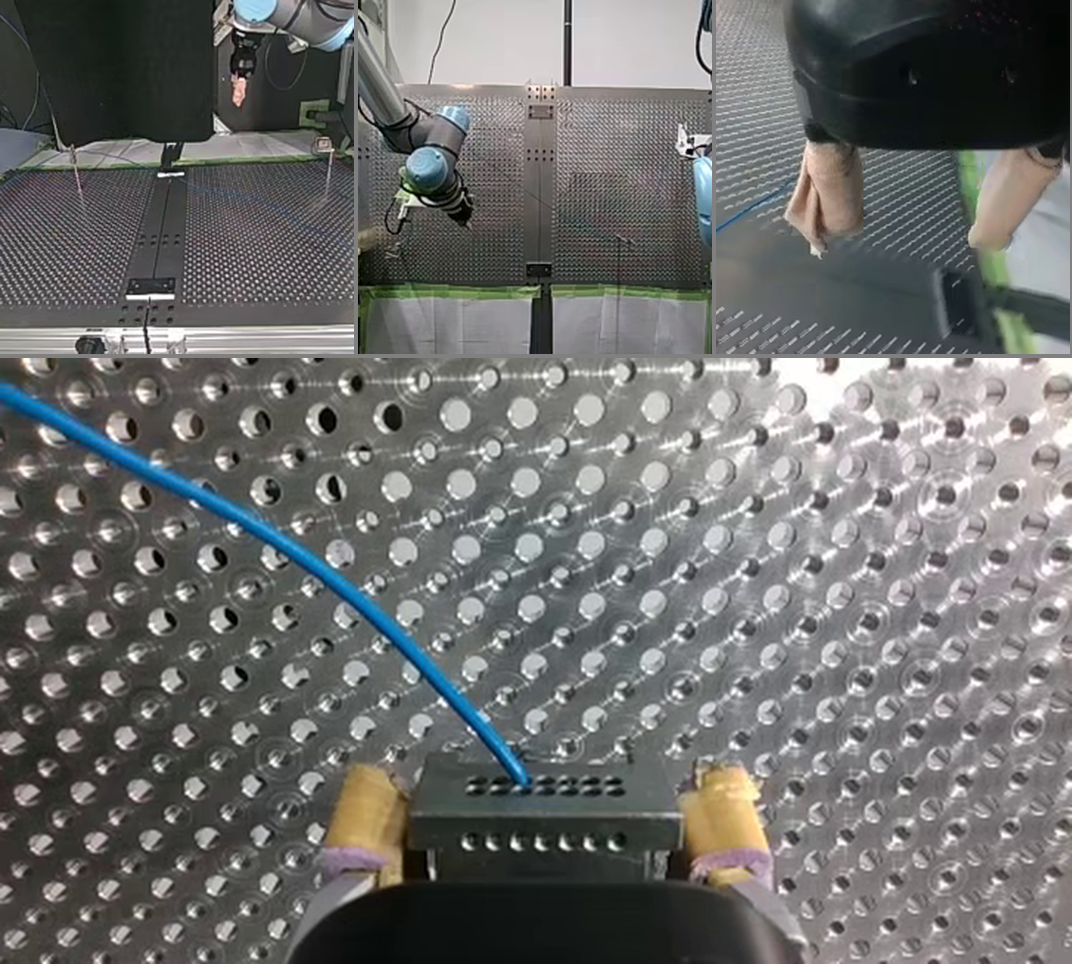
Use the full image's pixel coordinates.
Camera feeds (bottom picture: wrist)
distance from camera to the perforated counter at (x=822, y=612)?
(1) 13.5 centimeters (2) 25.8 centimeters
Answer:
2
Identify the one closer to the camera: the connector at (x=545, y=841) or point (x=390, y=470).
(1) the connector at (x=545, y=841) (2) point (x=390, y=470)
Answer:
1
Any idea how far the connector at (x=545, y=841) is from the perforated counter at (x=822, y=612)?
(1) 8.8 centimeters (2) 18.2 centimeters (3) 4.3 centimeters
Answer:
2
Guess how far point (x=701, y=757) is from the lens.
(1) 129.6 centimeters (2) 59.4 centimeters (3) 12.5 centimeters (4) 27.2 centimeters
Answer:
4
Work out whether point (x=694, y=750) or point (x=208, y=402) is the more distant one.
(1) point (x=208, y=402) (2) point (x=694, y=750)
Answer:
2
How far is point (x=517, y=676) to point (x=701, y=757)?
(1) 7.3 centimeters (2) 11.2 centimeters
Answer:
1
